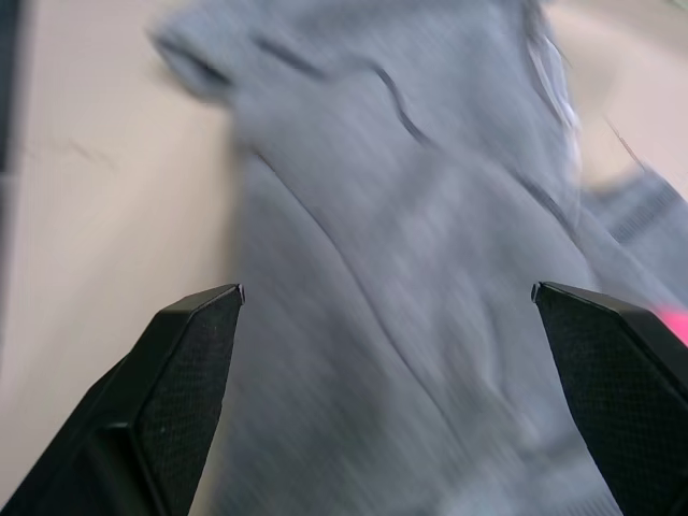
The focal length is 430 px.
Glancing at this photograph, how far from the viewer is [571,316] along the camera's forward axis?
3.46 inches

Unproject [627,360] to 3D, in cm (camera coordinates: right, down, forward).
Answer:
(4.7, 1.7, 6.9)

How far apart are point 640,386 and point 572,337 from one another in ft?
0.073

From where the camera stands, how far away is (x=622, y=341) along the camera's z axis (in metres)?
0.070

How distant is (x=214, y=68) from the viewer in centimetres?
21.7

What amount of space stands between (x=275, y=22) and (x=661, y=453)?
0.773ft

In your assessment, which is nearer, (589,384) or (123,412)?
(123,412)

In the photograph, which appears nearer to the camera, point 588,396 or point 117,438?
point 117,438

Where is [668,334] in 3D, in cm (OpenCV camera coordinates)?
(5.4, 1.3, 6.9)

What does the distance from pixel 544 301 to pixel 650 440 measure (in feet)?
0.136

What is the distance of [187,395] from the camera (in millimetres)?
71

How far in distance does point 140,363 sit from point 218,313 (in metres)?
0.025

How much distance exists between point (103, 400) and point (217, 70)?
198mm

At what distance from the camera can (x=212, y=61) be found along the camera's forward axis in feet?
0.708

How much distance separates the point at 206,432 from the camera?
8.0 centimetres

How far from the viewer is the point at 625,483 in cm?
6.9

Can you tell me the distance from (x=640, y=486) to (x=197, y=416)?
7.3 cm

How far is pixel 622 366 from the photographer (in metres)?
0.070

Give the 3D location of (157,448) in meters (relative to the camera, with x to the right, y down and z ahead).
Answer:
(-0.026, 0.028, 0.061)

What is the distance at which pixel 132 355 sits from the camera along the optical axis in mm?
65
